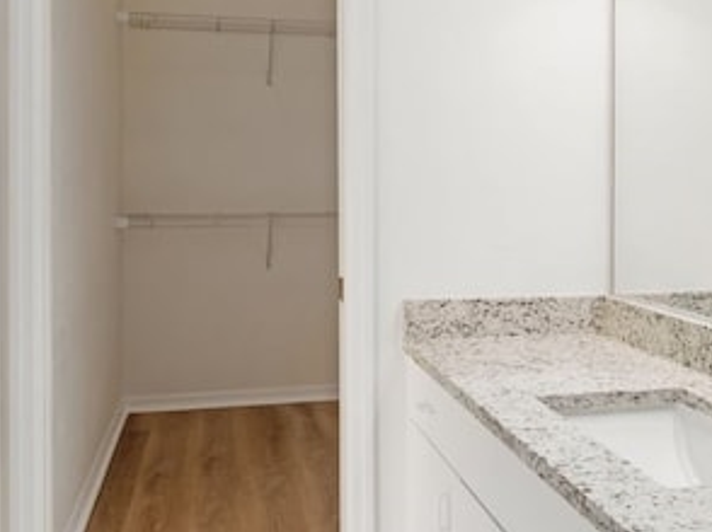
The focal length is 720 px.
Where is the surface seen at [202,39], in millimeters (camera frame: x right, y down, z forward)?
(-805, -1199, 3728)

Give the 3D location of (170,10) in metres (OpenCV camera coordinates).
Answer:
(-0.95, -1.32, 3.64)

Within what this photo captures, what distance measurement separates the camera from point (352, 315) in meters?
1.81

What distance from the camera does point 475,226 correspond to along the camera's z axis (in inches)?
72.7

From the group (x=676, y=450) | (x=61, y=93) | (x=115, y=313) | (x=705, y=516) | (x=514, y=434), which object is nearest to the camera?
(x=705, y=516)

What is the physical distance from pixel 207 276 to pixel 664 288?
8.79 ft

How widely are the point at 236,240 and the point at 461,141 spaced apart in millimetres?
2325

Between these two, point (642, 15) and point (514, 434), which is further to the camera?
point (642, 15)

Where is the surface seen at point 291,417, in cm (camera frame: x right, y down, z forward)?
(-32, 75, 381)

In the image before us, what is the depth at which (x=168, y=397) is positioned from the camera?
3918 mm

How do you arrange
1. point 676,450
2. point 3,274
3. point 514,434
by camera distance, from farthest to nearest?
point 3,274 > point 676,450 > point 514,434

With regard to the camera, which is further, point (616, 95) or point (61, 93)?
point (61, 93)

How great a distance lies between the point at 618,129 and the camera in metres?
1.84

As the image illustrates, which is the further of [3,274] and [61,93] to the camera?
[61,93]

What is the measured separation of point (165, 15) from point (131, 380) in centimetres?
188

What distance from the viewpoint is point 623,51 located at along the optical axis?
180 centimetres

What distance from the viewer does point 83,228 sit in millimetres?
2601

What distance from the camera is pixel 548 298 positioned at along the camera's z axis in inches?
74.6

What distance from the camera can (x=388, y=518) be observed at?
1907 mm

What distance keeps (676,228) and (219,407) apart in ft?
9.21

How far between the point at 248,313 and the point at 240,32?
150cm

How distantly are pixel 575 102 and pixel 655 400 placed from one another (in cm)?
82

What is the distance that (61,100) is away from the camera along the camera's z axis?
2.18m
